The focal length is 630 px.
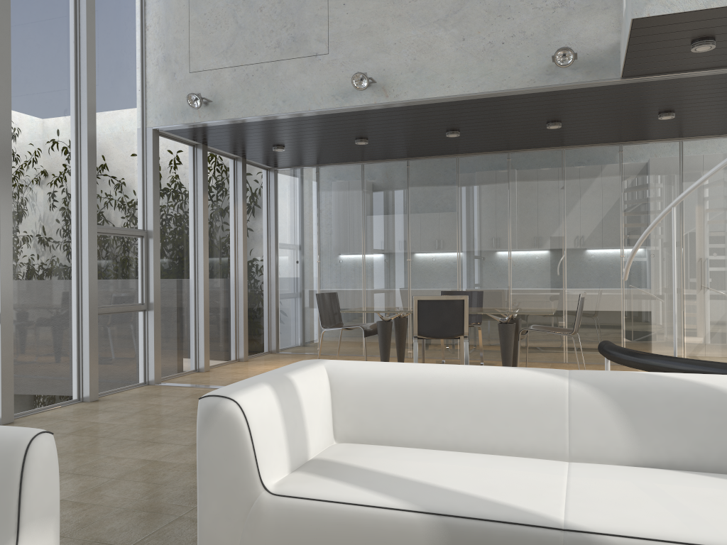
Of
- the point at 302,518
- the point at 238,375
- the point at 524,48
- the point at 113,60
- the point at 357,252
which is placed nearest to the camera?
the point at 302,518

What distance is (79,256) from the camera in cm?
574

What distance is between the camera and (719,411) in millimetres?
2374

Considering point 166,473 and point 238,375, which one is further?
point 238,375

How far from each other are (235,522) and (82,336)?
4.09m

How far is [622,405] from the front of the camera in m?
2.49

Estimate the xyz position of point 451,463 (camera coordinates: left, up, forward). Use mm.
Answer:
(-347, -747, 2468)

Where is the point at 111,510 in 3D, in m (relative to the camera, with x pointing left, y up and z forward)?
(1.22, -1.15, 3.05)

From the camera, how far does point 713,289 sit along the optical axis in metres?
7.30

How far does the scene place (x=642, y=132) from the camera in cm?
705

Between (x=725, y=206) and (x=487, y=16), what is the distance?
3881mm

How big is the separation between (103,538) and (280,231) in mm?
6680

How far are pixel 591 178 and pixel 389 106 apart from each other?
3.25 metres

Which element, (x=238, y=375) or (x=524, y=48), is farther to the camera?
(x=238, y=375)

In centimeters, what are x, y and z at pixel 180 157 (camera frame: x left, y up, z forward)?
(210, 133, 723)

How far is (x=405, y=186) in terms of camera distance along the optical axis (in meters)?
8.51

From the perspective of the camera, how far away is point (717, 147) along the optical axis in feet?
23.9

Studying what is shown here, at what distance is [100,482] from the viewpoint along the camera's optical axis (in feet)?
11.4

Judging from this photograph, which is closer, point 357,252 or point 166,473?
point 166,473

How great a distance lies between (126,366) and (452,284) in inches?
164

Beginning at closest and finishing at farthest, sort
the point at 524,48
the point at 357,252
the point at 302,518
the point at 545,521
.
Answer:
the point at 545,521
the point at 302,518
the point at 524,48
the point at 357,252

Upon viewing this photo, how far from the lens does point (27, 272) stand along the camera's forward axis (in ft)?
17.1

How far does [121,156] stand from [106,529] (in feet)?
14.4
